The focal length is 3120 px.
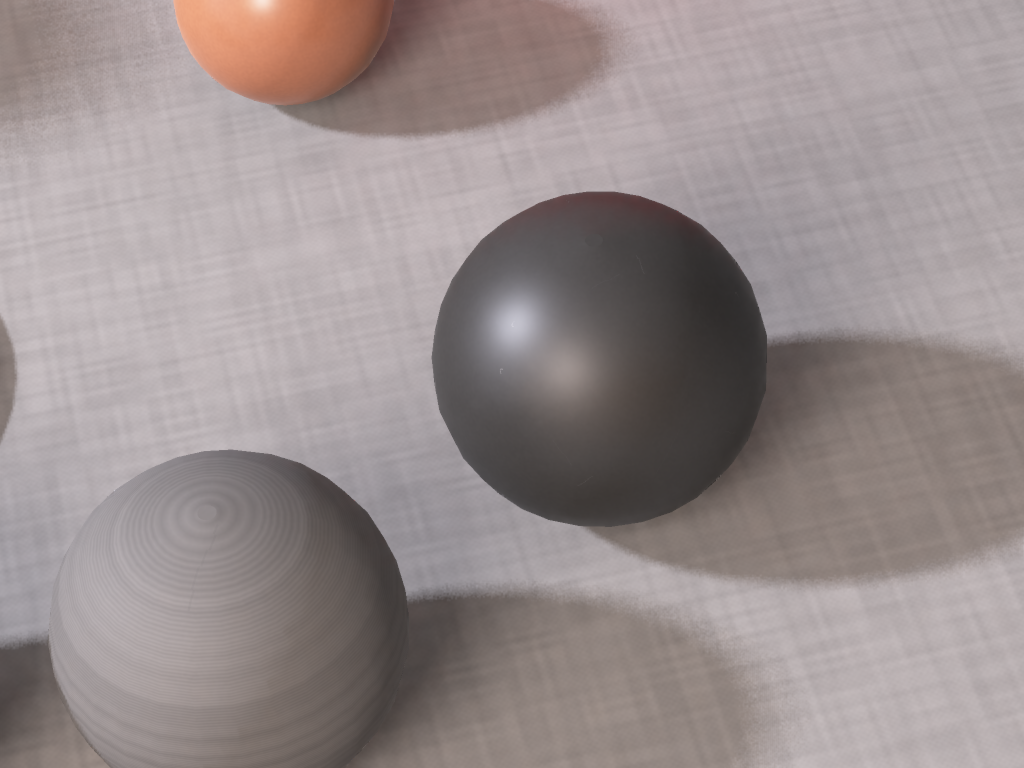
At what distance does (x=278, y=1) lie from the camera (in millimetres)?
586

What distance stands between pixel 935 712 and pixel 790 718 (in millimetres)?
24

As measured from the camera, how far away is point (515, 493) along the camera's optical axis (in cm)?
51.8

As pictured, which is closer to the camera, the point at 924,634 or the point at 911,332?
the point at 924,634

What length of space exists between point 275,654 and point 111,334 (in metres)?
0.128

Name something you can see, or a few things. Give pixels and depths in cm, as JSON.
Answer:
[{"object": "ball", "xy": [228, 619], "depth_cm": 46.4}]

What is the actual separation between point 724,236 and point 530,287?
0.297 ft

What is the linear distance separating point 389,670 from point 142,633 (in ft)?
0.132

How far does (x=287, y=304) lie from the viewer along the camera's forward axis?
580 millimetres

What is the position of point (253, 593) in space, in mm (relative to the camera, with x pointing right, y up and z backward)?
(-39, -31, -465)

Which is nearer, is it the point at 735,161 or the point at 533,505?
the point at 533,505

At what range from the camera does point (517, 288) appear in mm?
505

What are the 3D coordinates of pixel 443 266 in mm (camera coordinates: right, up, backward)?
(-13, 22, -585)

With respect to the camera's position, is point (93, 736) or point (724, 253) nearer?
point (93, 736)

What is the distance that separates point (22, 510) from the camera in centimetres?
54.9

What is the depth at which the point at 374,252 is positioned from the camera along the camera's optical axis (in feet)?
1.929

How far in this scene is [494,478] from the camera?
51.8 cm

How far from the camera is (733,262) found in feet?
1.704
